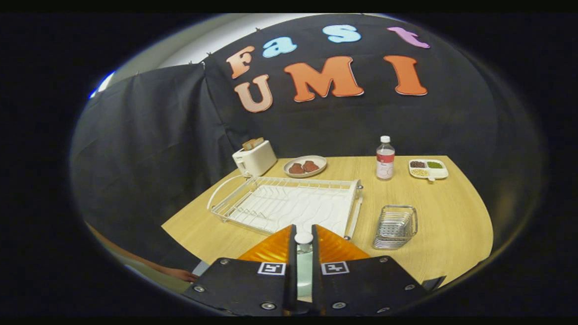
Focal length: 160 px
Tell me how far into the scene the surface at <398, 156> sits, measured from the camera. (Unit: centimeters) Roughly is fine. Number only. -> 60
What's the depth to the white toaster at <255, 159> (centimeters)? Roughly is fine. Number only. -> 72
Please identify which of the surface at <241, 198> and the surface at <272, 76> is nearest the camera. -> surface at <241, 198>
Report the depth value at the oval dish at <305, 166>. (Unit: centimeters) Roughly is fine. Number only. -> 72
Which is farther away in this picture, the surface at <415, 90> or the surface at <261, 133>? -> surface at <261, 133>
How far is the surface at <256, 235> from where the picture was taken (centimeters)? Roughly is fine. Number only. -> 42
What is the distance between the camera and the surface at <236, 140> (centimeters)? Roughly is fine. Number only. -> 112
how far between the oval dish at <305, 166> and the white toaster at <255, 159>
(Unit: centimeters) Roughly is fine. Number only. -> 23
